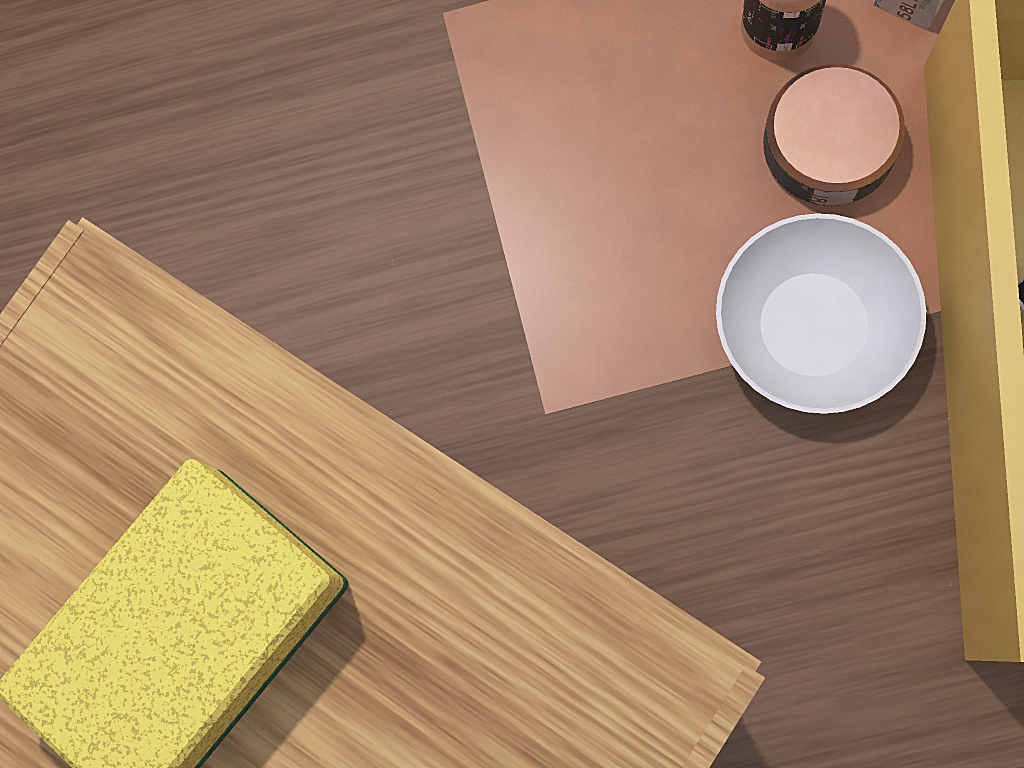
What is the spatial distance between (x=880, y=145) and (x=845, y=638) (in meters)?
0.304

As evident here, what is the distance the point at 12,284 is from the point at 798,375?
20.81 inches

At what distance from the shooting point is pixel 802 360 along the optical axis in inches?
32.31

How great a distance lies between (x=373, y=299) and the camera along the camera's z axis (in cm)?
86.2

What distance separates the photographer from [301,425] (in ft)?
1.427

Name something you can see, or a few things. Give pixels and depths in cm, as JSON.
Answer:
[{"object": "can", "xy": [833, 134], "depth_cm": 81.6}]

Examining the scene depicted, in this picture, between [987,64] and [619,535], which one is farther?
[619,535]

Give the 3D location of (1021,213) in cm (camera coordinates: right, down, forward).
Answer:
(32.2, -10.8, 82.6)

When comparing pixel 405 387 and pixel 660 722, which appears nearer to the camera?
pixel 660 722

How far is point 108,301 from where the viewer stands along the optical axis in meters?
0.451

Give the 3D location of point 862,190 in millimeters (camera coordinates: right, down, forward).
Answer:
(220, -121, 819)

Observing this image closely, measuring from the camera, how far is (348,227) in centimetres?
87.4

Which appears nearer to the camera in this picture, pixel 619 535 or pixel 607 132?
pixel 619 535

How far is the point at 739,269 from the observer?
2.666 ft

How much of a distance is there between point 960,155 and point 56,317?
1.751 ft

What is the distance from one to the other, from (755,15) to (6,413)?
554 millimetres

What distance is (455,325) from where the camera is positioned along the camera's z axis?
853mm

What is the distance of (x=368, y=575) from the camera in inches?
16.64
